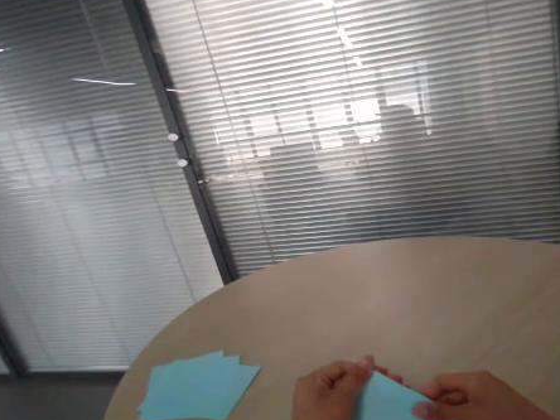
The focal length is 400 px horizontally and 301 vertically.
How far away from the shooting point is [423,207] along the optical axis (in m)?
1.18

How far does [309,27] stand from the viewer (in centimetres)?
105.8

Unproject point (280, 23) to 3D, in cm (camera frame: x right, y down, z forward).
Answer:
(0.3, -68.0, 107.6)

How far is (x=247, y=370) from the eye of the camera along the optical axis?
0.56 metres

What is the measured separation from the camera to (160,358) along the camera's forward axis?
2.106 ft

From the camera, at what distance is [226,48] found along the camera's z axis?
1.15 metres

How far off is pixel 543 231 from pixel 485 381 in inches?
39.30

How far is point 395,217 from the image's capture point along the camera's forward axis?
127.5 cm

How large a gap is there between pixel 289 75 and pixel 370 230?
66.4cm

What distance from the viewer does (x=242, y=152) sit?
1.34m

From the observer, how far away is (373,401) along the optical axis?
384mm

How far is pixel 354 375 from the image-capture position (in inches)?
15.39

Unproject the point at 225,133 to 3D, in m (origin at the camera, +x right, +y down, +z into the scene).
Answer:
(-0.167, -0.324, 1.286)

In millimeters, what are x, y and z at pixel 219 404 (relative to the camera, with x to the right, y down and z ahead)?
(-69, 307, 504)
